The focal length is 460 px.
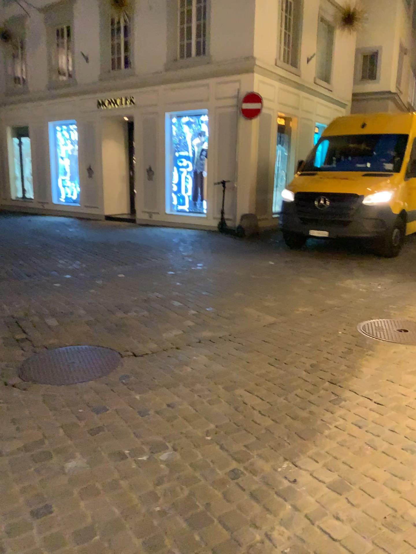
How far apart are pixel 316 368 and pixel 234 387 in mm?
666

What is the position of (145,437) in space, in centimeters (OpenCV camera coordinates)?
(-32, 86, 238)

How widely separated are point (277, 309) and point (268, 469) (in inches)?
105

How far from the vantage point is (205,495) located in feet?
6.34

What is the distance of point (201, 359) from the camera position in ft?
11.3

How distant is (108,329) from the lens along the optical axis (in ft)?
13.4

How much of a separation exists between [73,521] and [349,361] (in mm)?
2231

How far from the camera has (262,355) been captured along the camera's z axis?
3498 millimetres

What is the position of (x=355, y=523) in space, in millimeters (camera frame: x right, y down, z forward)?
(570, 973, 1765)

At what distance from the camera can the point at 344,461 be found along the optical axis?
216 centimetres

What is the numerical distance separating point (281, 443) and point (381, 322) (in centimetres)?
235

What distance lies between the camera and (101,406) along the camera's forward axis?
2.72 m

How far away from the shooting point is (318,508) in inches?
72.8

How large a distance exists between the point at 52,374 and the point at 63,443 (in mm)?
953

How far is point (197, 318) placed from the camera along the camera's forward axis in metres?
4.39

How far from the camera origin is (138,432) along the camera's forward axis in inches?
95.6

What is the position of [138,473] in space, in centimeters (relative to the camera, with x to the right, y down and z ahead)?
(-31, 92, 208)

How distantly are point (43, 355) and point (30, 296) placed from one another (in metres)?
1.59
